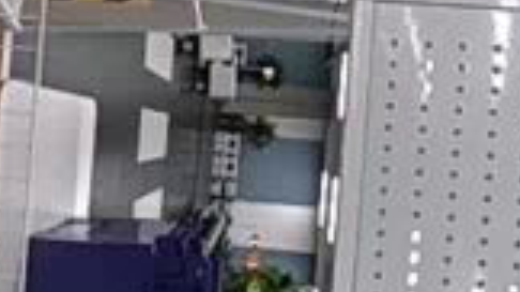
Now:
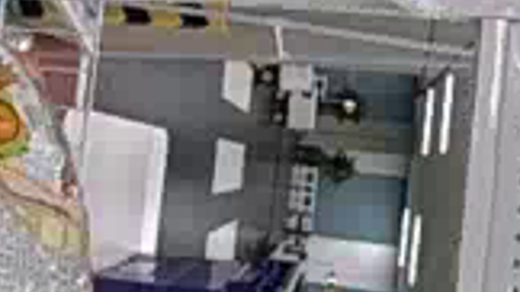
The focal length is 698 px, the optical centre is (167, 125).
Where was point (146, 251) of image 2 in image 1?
[80, 215]
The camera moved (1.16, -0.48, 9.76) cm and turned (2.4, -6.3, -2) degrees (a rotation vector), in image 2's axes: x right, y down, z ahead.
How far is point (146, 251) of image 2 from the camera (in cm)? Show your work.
Same point in image 1: (80, 215)
Lens distortion: small
Without the rotation = (80, 215) rotated by (-2.4, 6.3, 2) degrees = (153, 242)
Shift in y = 242 - 251 = -9 px, too small to triangulate
Depth by eye ≈ 148.0 cm
